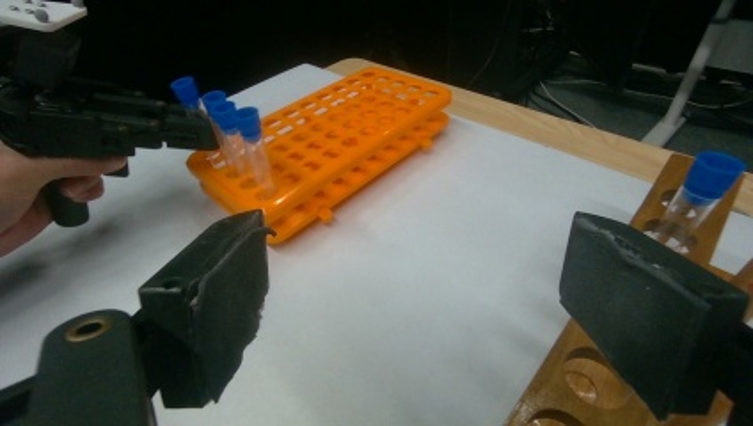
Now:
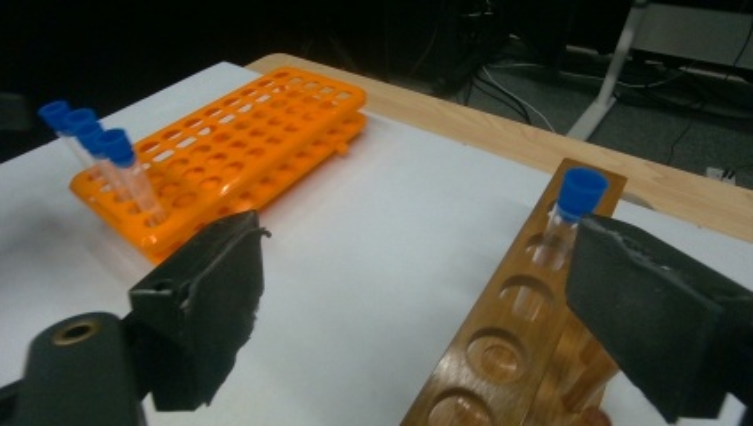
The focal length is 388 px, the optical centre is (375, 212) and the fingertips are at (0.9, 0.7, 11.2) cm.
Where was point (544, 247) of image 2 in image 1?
[659, 234]
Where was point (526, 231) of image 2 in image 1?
[641, 216]
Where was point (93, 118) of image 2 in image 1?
[224, 98]
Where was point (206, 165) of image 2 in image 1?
[305, 151]
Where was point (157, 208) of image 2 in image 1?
[267, 184]
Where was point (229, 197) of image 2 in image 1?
[326, 182]
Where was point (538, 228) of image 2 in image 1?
[655, 214]
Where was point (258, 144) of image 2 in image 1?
[350, 135]
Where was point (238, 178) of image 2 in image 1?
[334, 164]
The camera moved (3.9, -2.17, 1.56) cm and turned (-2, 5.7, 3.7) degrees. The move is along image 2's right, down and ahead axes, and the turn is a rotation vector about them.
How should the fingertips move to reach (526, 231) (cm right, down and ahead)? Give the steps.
In image 1: (641, 216)
Lens distortion: small
With the camera's turn undone = (641, 216) rotated by (2, -5.7, -3.7) degrees = (587, 188)
Disparity in x = 587 - 526 = 61 px
Pixels from centre = 587 - 375 = 212 px
Depth = (focal length × move right - pixels from centre × move ahead) / disparity = (388 × 3.9 - 212 × 1.56) / 61 = (1513.2 - 330.72) / 61 = 1182.48 / 61 = 19.4 cm
Right of the camera = (x - centre x) × depth / focal length = (526 - 375) × 19.4 / 388 = 7.5 cm
Down from the camera = (y - centre y) × depth / focal length = (231 - 212) × 19.4 / 388 = 0.9 cm
Offset = (right, down, depth) - fingertips = (7.5, 0.9, 19.4) - (0.9, 0.7, 11.2) = (6.6, 0.2, 8.2) cm
Between the fingers? no
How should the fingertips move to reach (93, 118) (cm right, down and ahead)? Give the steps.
In image 1: (224, 98)
Lens distortion: small
With the camera's turn undone = (224, 98) rotated by (2, -5.7, -3.7) degrees = (168, 89)
Disparity in x = 168 - 93 = 75 px
Pixels from centre = 168 - 375 = -207 px
Depth = (focal length × move right - pixels from centre × move ahead) / disparity = (388 × 3.9 - (-207) × 1.56) / 75 = (1513.2 - (-322.92)) / 75 = 1836.12 / 75 = 24.5 cm
Right of the camera ≈ -18.1 cm
Down from the camera ≈ -6.0 cm
Offset = (right, down, depth) - fingertips = (-18.1, -6.0, 24.5) - (0.9, 0.7, 11.2) = (-19.0, -6.7, 13.3) cm
Between the fingers? no
